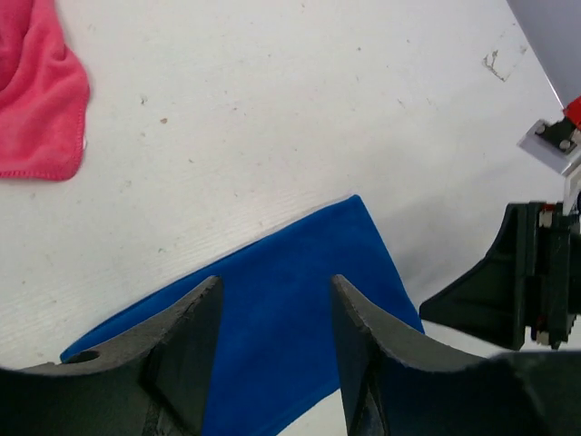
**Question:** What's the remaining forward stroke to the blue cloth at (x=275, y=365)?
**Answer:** approx. 3.5cm

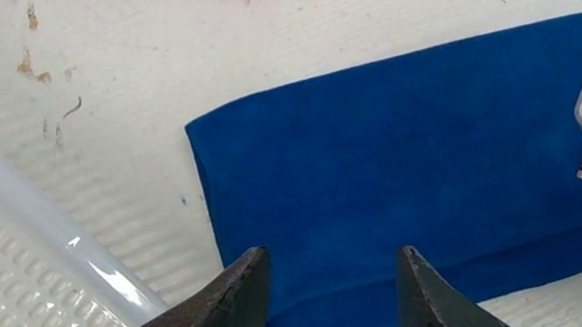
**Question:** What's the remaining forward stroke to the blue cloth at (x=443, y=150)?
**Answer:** approx. 14.1cm

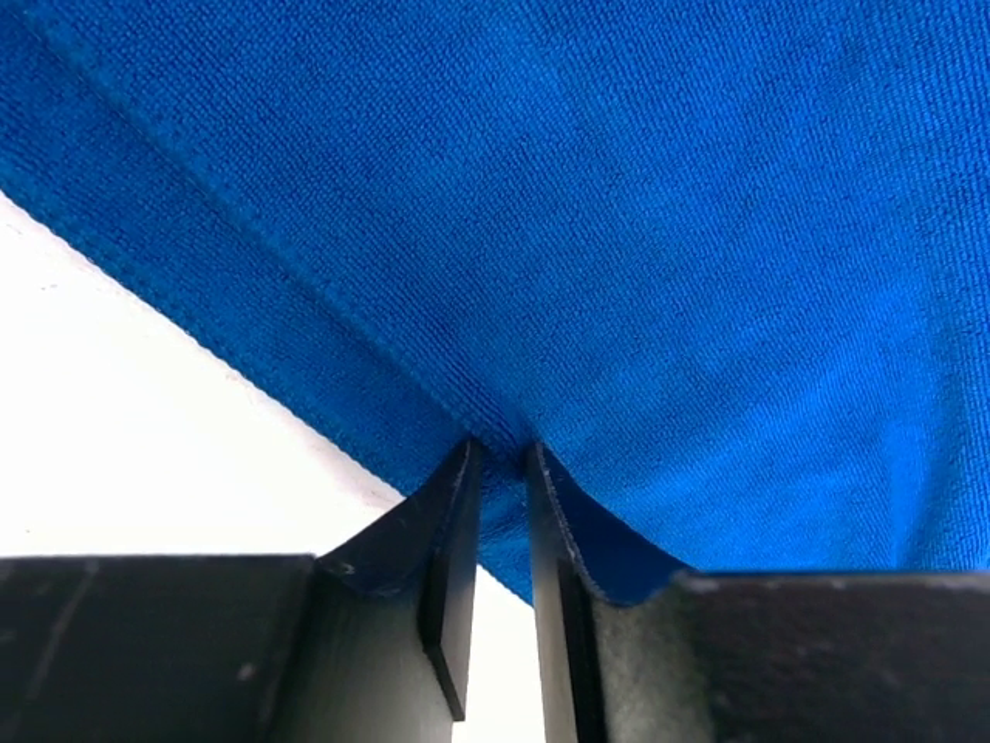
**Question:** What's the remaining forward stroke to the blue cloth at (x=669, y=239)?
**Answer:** approx. 2.4cm

